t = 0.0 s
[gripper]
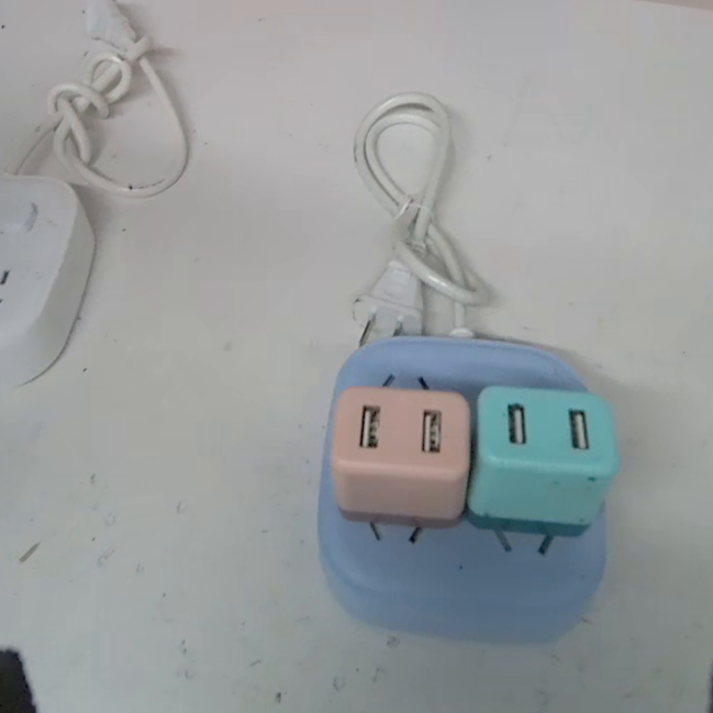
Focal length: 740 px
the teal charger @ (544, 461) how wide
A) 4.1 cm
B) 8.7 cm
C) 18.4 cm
A
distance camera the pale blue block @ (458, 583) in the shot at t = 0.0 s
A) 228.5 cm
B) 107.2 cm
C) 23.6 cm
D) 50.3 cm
C
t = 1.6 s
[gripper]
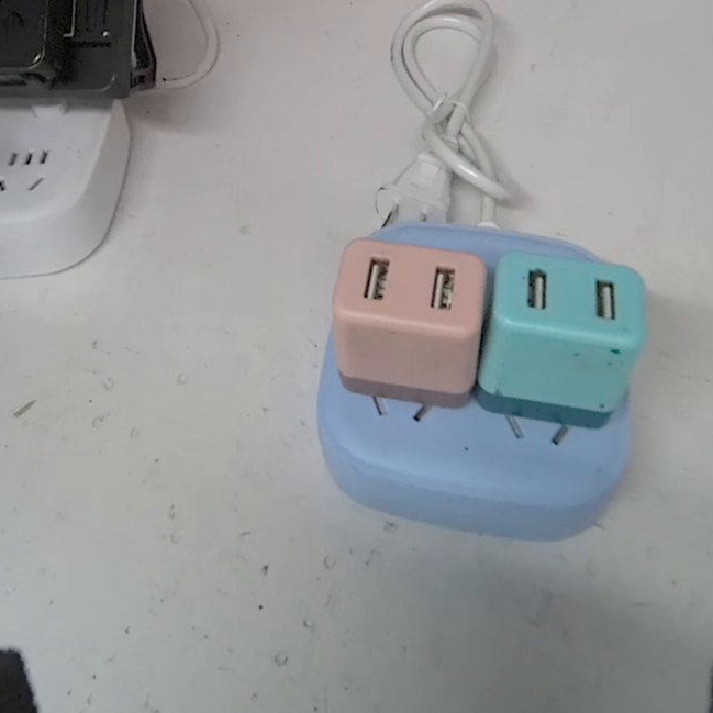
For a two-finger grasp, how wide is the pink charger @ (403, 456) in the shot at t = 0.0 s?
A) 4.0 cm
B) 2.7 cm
A
